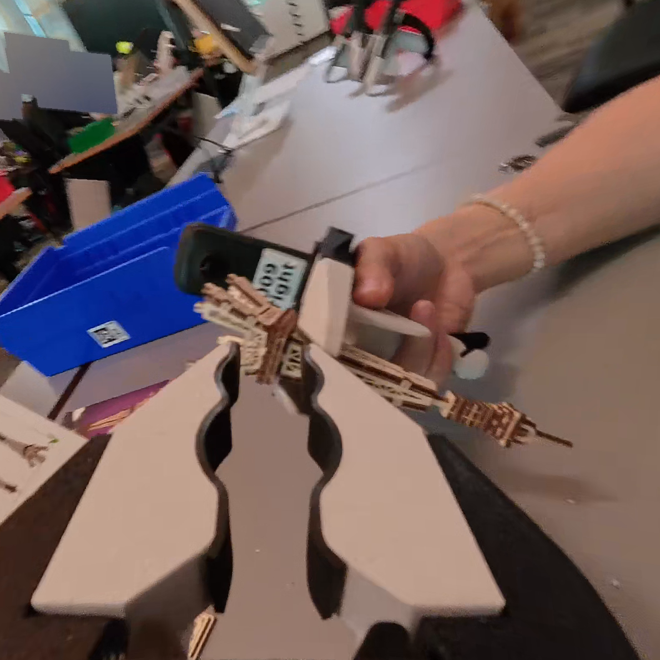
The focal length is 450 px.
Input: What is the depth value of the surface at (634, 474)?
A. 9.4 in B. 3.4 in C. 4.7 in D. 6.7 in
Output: A
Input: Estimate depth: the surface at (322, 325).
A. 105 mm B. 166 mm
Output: B
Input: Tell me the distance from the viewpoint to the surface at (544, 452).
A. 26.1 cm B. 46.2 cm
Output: A
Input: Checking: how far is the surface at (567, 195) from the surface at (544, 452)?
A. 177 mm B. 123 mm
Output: A
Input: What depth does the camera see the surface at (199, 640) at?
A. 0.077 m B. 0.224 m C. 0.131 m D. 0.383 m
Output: B
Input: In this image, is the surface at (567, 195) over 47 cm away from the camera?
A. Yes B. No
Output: B
